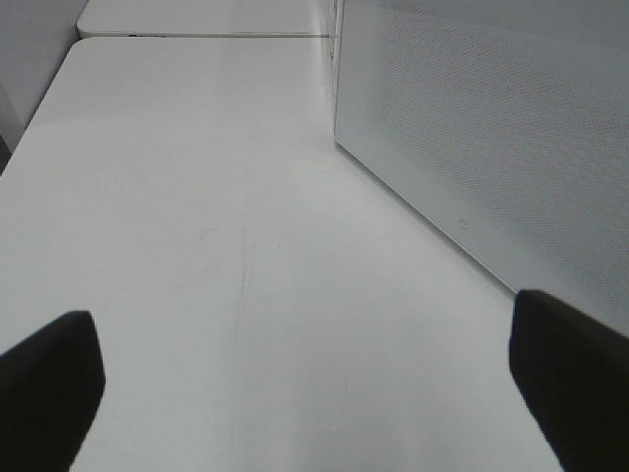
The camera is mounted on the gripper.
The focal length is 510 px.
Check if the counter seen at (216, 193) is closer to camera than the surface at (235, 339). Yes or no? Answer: No.
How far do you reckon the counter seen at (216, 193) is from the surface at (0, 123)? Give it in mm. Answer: 278 mm.
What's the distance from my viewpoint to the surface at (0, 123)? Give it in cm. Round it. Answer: 57 cm.
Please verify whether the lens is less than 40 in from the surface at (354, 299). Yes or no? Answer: Yes.
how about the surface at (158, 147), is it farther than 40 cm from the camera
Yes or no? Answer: Yes.
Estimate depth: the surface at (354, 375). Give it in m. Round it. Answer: 0.39 m.
